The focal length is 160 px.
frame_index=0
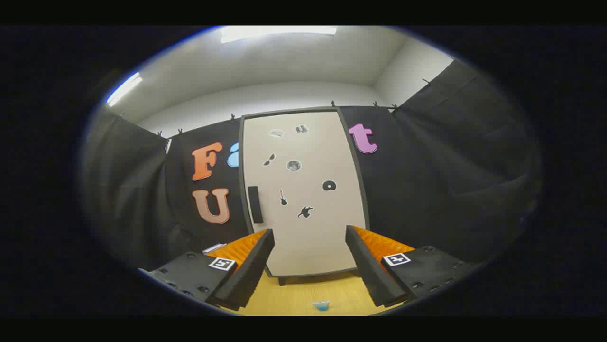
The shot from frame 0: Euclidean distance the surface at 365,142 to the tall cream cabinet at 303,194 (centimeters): 79.7
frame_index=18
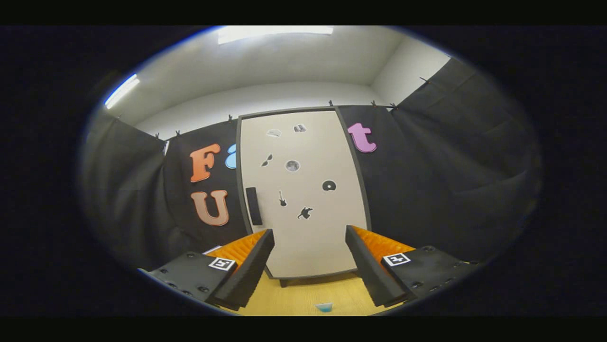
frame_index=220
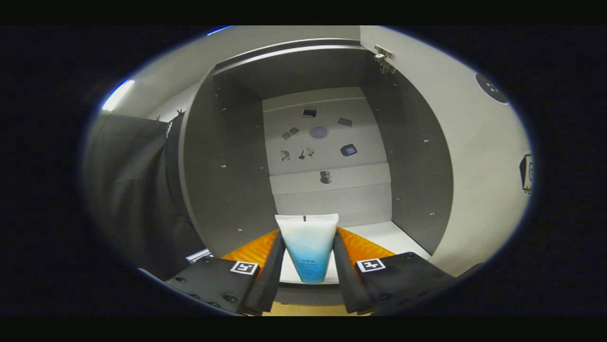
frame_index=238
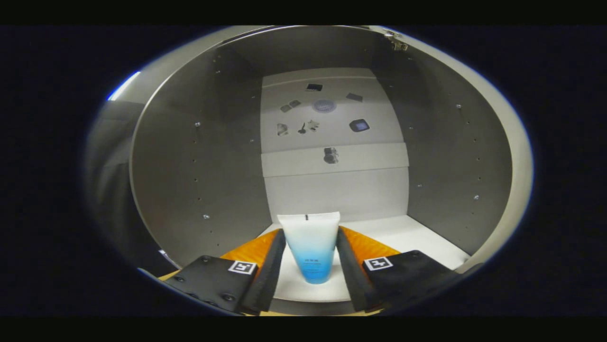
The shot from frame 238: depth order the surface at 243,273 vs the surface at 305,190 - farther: surface at 305,190
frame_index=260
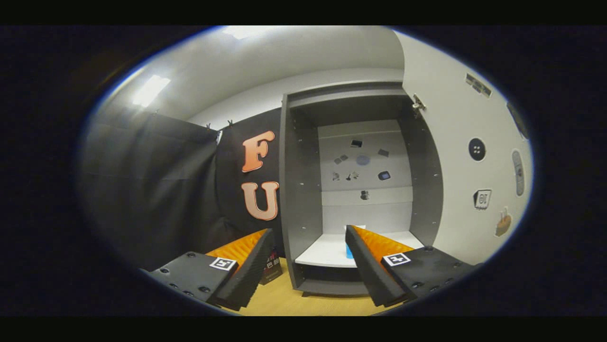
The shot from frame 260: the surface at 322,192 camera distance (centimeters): 70.1
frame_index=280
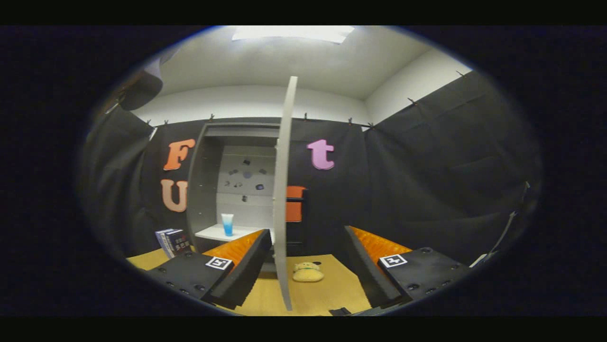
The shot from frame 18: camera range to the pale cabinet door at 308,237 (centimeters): 44.3
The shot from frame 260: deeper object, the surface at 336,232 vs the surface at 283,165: surface at 336,232
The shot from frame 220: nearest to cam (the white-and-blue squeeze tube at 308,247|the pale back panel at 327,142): white-and-blue squeeze tube
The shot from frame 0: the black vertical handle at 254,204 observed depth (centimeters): 45.4
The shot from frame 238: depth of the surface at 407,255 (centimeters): 7.2
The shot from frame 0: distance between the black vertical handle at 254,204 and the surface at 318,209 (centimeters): 20.0
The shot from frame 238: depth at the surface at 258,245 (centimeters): 11.4
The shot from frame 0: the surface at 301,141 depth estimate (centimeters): 52.1
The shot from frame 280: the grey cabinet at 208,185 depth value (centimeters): 74.2
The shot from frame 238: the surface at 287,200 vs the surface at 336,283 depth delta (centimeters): 30.8
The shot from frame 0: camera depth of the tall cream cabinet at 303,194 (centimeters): 48.2
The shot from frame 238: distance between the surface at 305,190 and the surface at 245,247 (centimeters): 36.1
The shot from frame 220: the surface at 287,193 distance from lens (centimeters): 54.1
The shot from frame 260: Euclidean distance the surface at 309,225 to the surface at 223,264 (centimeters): 47.7
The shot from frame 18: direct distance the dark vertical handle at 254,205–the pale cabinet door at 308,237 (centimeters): 19.6
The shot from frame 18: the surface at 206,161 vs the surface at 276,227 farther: surface at 206,161
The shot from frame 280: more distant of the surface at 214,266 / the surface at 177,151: surface at 177,151
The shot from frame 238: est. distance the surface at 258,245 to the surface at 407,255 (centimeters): 11.4
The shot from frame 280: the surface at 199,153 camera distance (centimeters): 62.4
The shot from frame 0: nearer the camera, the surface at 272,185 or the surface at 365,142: surface at 272,185
